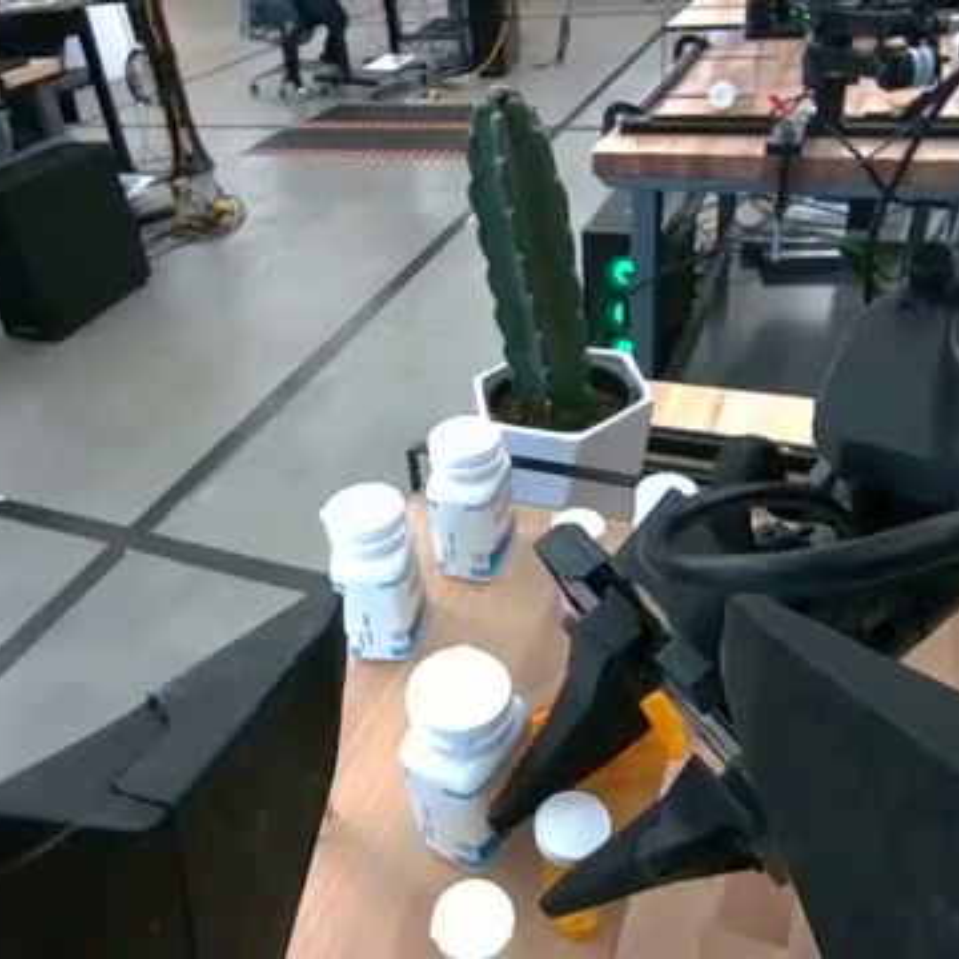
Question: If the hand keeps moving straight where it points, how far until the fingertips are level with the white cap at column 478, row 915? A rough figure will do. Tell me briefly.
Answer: 12cm along the approach axis.

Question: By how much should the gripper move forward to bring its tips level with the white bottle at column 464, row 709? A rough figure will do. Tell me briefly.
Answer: 17cm more.

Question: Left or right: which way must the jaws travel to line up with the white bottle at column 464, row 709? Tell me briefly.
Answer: Left, judging by the image.

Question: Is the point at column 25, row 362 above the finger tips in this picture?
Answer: Yes.

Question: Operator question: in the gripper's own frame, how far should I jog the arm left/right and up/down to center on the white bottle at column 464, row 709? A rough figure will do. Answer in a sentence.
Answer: The gripper should go 1cm to the left and 13cm down.

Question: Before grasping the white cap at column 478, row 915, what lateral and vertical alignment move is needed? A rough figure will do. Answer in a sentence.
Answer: You'd go 1cm to the left and 17cm down.

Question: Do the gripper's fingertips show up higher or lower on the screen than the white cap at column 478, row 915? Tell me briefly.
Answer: In the camera image, the gripper's fingertips appear higher than the white cap at column 478, row 915.

